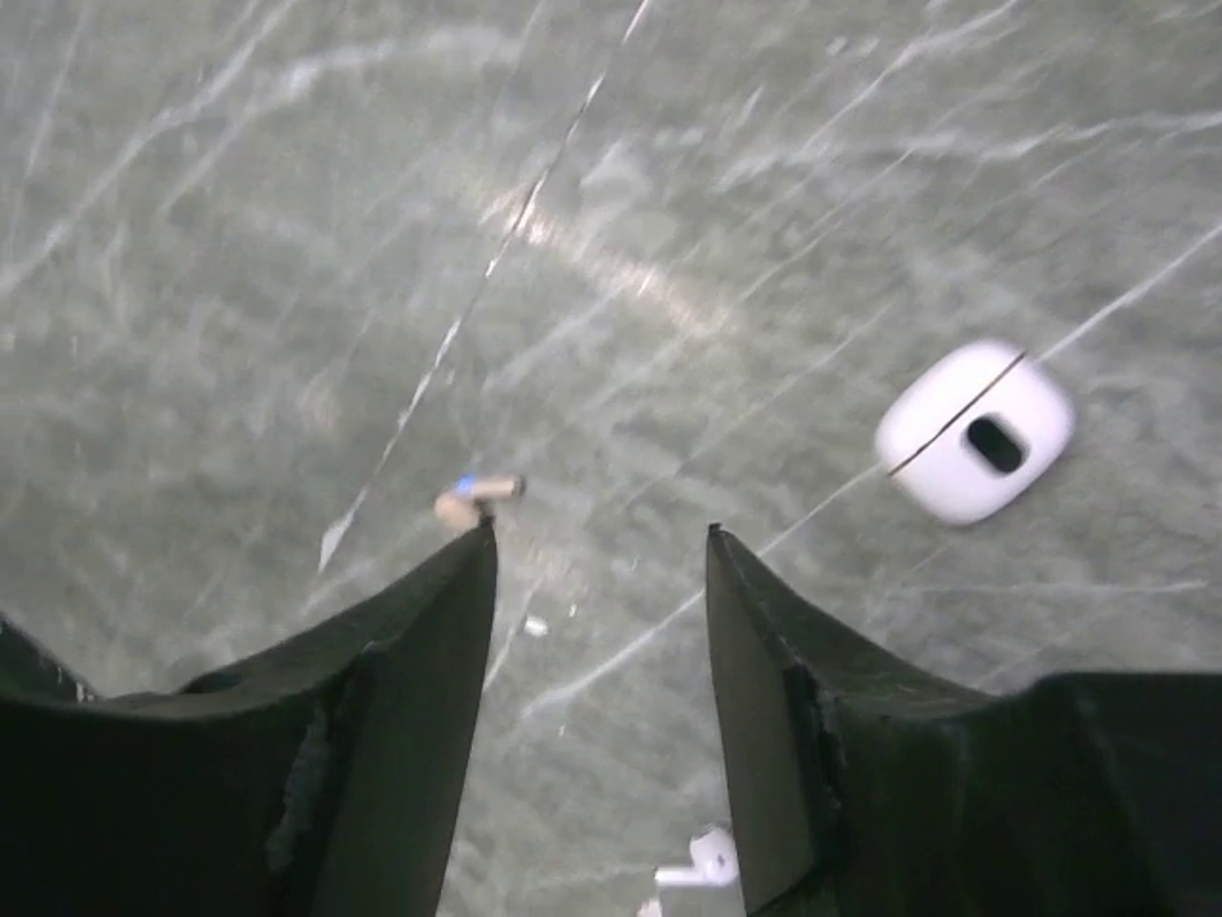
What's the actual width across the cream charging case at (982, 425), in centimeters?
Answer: 5.3 cm
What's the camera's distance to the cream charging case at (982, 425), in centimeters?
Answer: 21.9 cm
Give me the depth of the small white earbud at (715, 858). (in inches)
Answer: 9.7 in
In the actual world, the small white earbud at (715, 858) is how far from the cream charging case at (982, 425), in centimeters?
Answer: 16.3 cm
